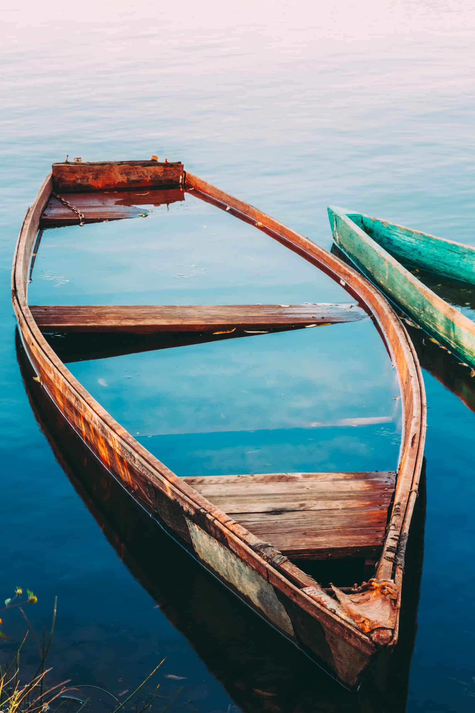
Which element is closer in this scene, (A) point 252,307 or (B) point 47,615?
(B) point 47,615

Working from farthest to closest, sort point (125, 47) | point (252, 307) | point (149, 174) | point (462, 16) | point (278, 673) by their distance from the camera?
point (462, 16) > point (125, 47) > point (149, 174) > point (252, 307) > point (278, 673)

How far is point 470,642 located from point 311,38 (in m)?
39.7

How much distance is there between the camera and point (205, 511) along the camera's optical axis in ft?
14.5

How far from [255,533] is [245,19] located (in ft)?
161

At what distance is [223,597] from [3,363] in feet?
15.9

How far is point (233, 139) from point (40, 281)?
11452 mm

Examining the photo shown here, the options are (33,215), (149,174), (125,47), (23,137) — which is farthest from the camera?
(125,47)

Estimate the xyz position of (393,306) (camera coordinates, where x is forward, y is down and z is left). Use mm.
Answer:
(9219, -689, -2137)

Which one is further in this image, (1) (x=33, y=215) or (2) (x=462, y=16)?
(2) (x=462, y=16)

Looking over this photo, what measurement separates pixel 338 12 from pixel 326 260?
1870 inches

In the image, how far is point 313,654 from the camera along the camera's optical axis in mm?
4098

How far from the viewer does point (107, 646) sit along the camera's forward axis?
4.44m

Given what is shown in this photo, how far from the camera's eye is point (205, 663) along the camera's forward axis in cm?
432

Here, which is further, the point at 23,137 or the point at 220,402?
the point at 23,137

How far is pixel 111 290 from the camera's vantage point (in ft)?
31.4

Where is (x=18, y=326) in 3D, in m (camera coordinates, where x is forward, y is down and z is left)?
(8.66, -0.39, 2.82)

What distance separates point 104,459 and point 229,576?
1.87m

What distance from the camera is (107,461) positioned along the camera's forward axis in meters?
5.80

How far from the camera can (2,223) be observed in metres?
13.5

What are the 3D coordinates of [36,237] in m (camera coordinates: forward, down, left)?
(11.14, -1.97, 3.34)

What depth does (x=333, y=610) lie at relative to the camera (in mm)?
3578

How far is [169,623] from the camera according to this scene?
15.3 feet
